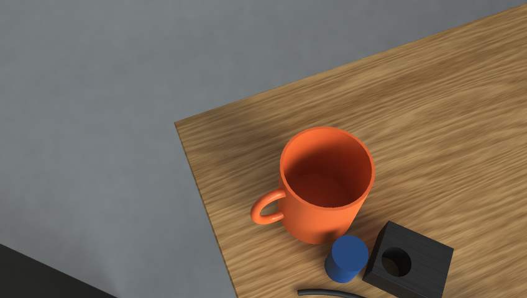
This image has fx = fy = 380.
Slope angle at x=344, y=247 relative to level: 0°
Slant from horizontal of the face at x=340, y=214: 90°
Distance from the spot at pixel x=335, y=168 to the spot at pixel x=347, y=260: 11.7cm
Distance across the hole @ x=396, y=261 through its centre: 3.0cm
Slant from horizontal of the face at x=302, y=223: 90°
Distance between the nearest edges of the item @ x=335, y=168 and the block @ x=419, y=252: 3.3cm
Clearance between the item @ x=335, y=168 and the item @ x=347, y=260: 1.1cm
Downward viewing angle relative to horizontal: 60°
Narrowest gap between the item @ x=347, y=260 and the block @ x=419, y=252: 0.8cm
